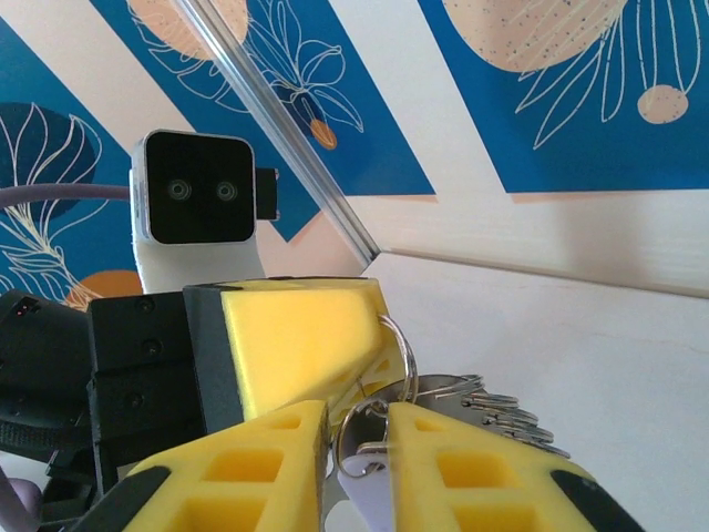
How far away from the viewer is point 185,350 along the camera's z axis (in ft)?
0.483

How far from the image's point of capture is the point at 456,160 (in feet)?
1.868

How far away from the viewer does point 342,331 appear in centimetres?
10.0

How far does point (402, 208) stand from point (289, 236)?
232mm

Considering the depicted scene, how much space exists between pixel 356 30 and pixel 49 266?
541 mm

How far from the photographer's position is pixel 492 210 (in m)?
0.592

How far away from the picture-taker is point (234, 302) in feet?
0.354

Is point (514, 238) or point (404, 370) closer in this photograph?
point (404, 370)

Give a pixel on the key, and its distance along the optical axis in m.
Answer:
(365, 486), 0.102 m

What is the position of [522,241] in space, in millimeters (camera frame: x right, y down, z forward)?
(233, -34, 596)

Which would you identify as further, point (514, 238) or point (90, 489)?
point (514, 238)

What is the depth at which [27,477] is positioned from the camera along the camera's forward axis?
0.212m

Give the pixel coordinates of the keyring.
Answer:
[406,353]

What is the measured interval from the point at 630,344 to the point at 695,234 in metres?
0.124

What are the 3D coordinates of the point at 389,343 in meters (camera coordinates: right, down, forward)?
(0.009, 0.018, 0.101)

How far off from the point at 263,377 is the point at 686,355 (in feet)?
1.524

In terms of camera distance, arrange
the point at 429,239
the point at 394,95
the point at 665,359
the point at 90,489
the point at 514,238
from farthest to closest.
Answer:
the point at 429,239 → the point at 514,238 → the point at 394,95 → the point at 665,359 → the point at 90,489

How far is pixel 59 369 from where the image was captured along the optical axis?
0.192 m

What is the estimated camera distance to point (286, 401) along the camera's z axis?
0.326 ft
